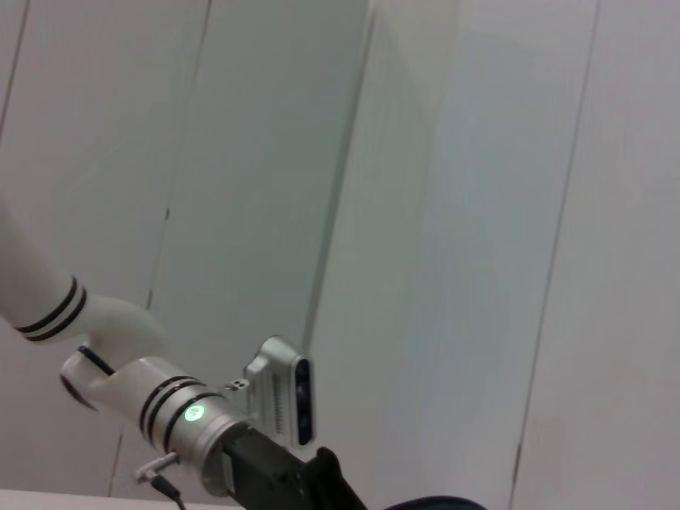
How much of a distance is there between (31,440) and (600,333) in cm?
123.5

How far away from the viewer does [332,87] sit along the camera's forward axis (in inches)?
58.52

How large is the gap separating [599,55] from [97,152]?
1068 mm

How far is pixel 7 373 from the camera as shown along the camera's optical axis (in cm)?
137.9

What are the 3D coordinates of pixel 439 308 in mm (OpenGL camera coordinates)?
(132, -74, -920)

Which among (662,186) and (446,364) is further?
(446,364)

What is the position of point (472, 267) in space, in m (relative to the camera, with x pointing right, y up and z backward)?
(0.167, -0.014, -0.861)

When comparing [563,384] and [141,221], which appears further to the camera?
[141,221]

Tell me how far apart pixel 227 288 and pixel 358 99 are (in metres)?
0.519

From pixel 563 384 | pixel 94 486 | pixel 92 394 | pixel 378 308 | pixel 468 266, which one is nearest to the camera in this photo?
pixel 92 394

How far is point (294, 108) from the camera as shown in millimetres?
1473

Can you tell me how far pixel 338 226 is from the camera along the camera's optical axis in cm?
141.6

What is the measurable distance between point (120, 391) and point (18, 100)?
1103mm

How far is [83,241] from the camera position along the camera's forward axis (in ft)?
4.577

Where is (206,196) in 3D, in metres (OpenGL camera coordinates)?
(-0.315, 0.137, -1.442)

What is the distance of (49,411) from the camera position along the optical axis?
1.398 m

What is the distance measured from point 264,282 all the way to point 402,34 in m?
0.611

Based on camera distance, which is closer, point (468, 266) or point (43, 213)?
point (468, 266)

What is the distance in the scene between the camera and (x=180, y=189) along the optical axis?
143.2cm

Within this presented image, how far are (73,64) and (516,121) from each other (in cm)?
100.1

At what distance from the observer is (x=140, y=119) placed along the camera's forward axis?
141.2 centimetres

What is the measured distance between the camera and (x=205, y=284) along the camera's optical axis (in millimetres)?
1446

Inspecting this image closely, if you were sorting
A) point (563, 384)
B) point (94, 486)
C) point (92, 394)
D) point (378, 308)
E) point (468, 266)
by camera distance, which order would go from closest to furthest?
point (92, 394) < point (563, 384) < point (468, 266) < point (378, 308) < point (94, 486)
